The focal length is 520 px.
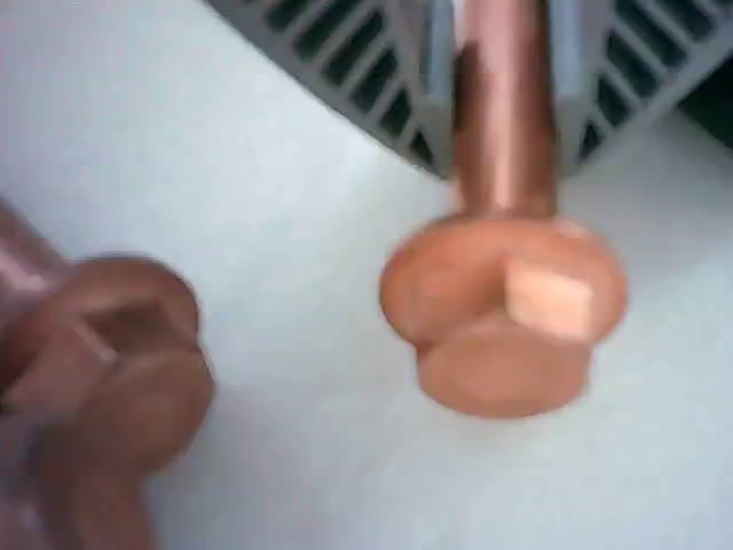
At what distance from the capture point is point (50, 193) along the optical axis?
125mm

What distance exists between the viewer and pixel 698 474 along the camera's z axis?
14.1cm

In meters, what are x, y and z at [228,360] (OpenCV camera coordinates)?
(-0.035, 0.025, 0.144)

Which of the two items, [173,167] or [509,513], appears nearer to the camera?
[173,167]

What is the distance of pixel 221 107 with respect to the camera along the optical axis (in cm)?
10.8

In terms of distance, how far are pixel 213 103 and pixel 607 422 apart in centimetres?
12.3

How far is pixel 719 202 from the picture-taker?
0.104m

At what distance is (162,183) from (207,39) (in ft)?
0.112

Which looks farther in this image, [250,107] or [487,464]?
[487,464]

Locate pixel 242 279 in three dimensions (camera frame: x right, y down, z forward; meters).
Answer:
(-0.028, 0.003, 0.129)

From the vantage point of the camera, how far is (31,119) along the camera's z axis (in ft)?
0.379

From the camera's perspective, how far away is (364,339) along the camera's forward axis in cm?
13.4

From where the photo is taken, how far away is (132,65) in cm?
10.6

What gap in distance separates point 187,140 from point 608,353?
109 millimetres

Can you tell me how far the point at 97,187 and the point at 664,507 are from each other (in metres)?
0.174

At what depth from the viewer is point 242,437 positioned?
0.159 meters

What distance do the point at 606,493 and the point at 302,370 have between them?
93 mm

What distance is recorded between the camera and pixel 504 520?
0.162 meters

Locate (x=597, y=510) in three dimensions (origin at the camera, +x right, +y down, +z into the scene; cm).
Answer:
(7.1, 7.1, 15.3)

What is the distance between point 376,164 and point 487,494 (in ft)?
0.352
